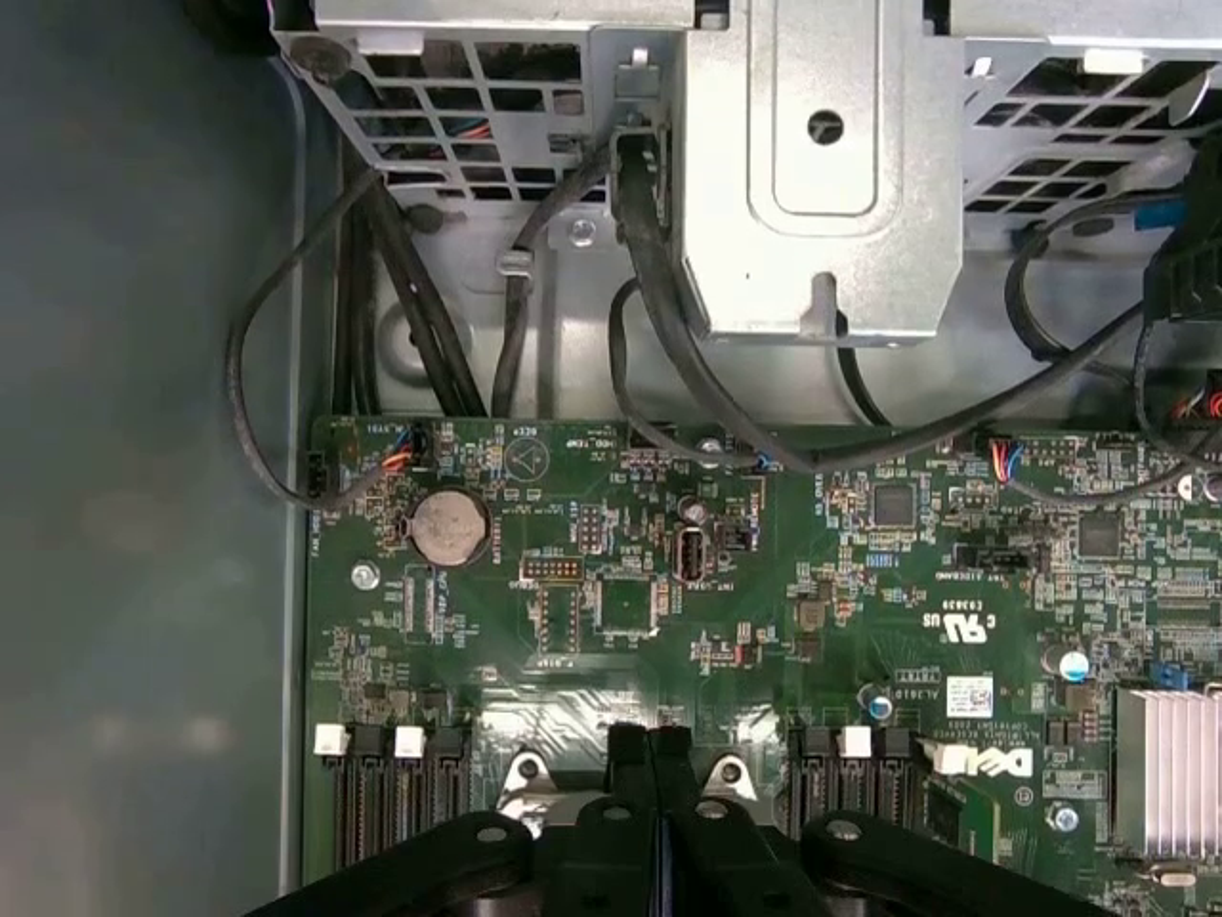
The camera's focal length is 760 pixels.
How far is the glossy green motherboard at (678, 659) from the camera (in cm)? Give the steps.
Physical size: about 25.0 cm
Endpoints: (307, 644), (1204, 681)
Apparent size = sqrt((1204 - 307)^2 + (681 - 644)^2) = 898 px
Distance = focal length * physical size / apparent size = 760 * 25.0 / 898 = 21.2 cm
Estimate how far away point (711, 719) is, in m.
0.209
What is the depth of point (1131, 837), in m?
0.203
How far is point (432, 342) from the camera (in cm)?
21.9
